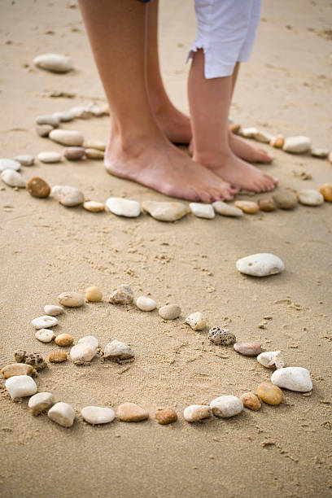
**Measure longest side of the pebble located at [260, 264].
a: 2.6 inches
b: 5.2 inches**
a: 2.6 inches

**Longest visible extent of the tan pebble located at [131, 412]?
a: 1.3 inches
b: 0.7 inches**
a: 1.3 inches

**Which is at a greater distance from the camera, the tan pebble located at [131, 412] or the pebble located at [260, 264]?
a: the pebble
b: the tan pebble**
a: the pebble

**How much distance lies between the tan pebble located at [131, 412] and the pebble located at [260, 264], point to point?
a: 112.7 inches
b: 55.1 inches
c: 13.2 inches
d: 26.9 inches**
c: 13.2 inches

